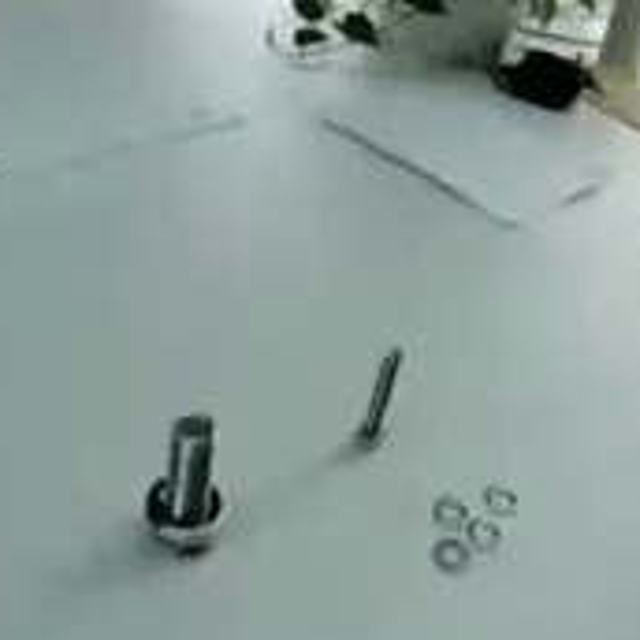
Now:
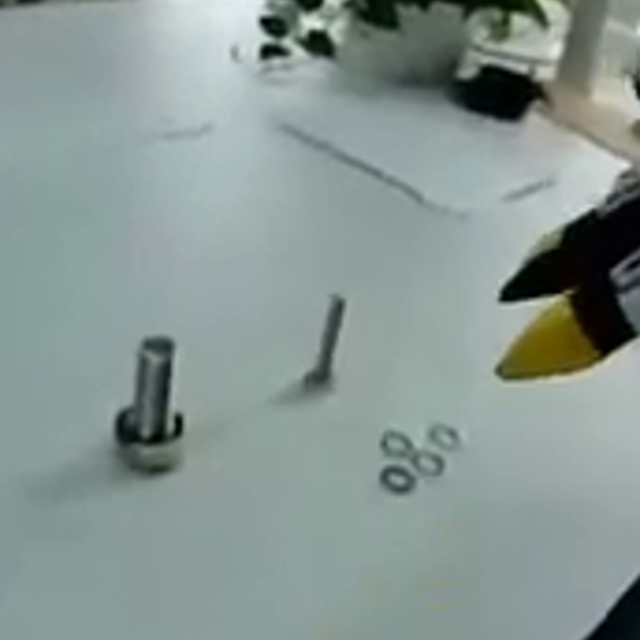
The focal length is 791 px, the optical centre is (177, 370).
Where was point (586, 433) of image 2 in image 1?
out of view
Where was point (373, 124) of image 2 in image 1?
[416, 117]
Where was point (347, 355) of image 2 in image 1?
[397, 407]
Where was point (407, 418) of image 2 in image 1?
[462, 480]
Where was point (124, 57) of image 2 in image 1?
[150, 41]
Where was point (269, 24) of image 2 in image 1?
[304, 6]
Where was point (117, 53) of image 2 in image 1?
[142, 36]
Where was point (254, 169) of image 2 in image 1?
[293, 172]
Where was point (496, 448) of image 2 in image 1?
[554, 510]
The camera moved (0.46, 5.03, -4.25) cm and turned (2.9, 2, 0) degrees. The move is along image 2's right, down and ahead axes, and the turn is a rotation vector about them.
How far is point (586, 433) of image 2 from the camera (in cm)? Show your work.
Same point in image 1: out of view, so can't triangulate
Estimated depth ≈ 45.1 cm
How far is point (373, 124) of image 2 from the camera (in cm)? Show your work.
Same point in image 1: (416, 117)
Lens distortion: too large to triangulate
Estimated depth ≈ 85.8 cm
